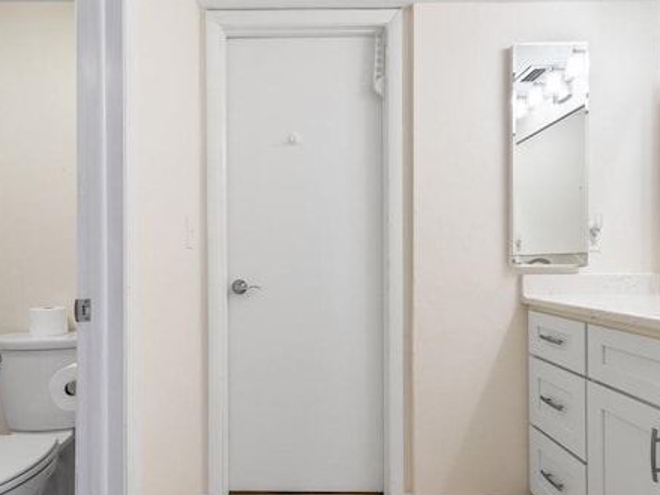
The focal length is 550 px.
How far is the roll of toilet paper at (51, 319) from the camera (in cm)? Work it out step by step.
Edges: (28, 321), (68, 321)
Actual size ≈ 15.0 cm
Apparent size = 68 − 28 = 40 px
Depth = focal length × actual size ÷ apparent size = 550 × 15.0 ÷ 40 = 206.2 cm
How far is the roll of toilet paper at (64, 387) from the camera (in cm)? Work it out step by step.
Edges: (70, 364), (69, 412)
Actual size ≈ 16.1 cm
Apparent size = √((70 − 69)² + (412 − 364)²) = 48 px
Depth = focal length × actual size ÷ apparent size = 550 × 16.1 ÷ 48 = 184.5 cm
